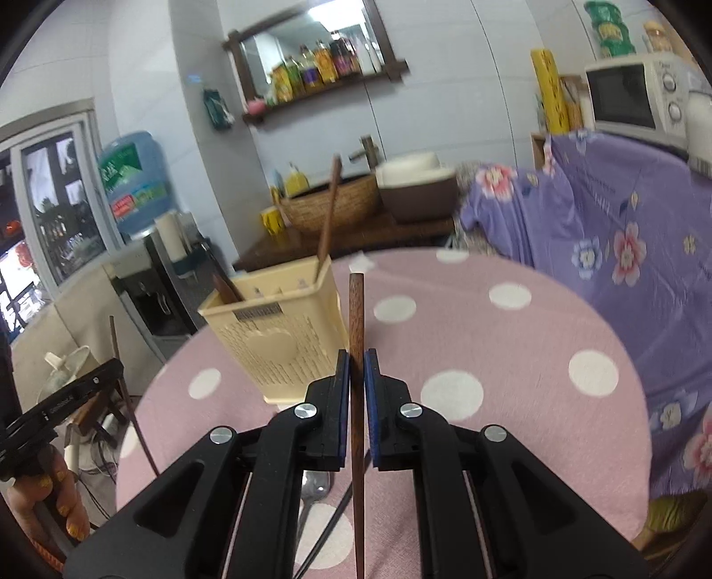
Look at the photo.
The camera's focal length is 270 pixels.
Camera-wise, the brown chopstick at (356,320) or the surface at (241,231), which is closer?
the brown chopstick at (356,320)
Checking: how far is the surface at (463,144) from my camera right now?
~100.5 centimetres
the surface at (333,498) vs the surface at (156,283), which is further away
the surface at (156,283)
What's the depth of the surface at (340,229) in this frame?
~88.5 centimetres
